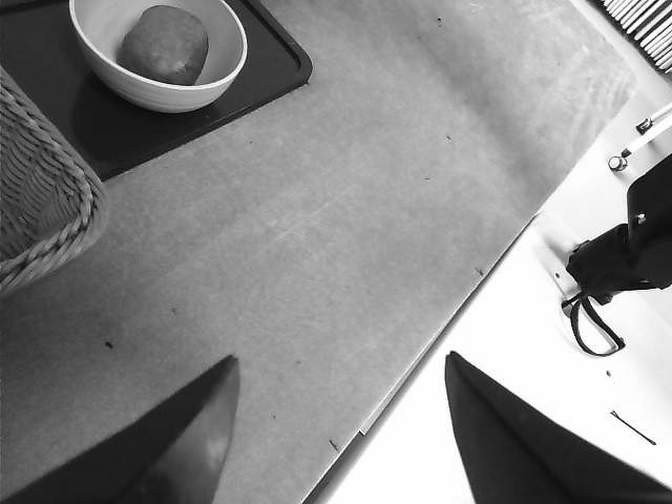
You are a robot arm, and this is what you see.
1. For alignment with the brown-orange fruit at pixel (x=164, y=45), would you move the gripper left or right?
Left, I think.
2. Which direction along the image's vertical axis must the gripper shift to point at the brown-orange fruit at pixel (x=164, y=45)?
Head up to aim at the brown-orange fruit at pixel (x=164, y=45).
